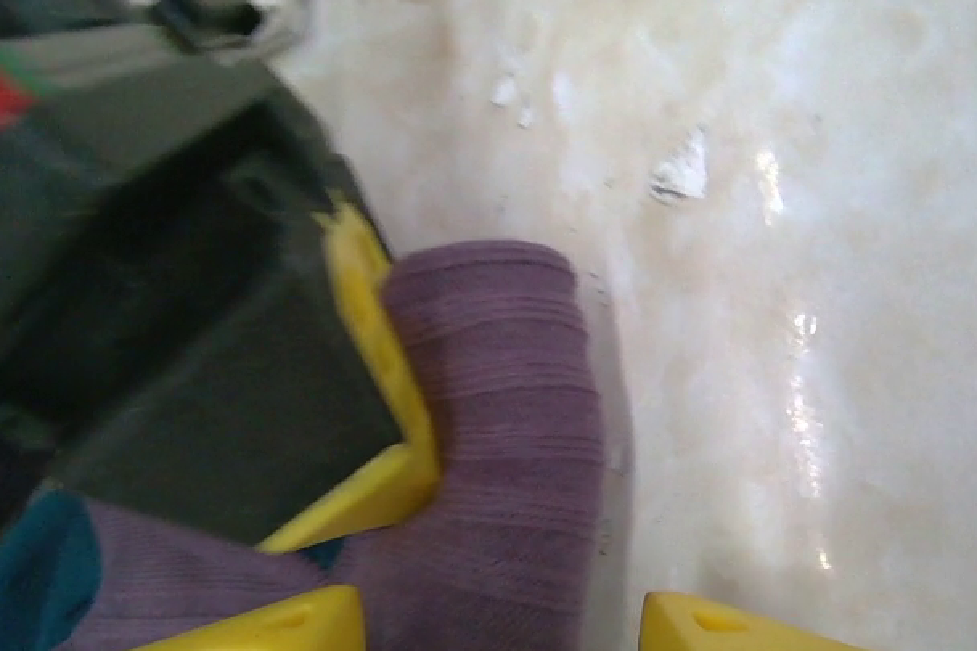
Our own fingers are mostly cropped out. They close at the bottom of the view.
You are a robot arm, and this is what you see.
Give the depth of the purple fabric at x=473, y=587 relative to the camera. I'd estimate 10.6 cm.
